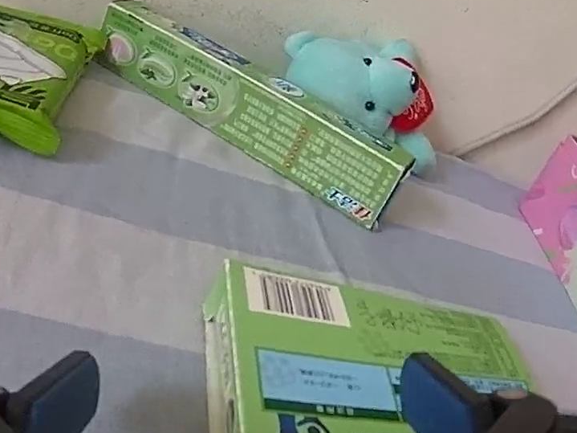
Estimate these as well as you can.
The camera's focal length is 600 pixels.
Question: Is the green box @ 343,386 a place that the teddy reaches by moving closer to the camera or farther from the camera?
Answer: Closer

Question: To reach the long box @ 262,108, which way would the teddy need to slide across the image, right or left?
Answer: Left

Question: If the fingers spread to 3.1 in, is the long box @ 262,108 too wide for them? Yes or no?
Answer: No

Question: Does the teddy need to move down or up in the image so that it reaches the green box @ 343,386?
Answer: Down

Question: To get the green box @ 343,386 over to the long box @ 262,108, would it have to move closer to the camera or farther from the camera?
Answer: Farther

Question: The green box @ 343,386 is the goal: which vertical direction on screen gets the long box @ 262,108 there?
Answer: Down

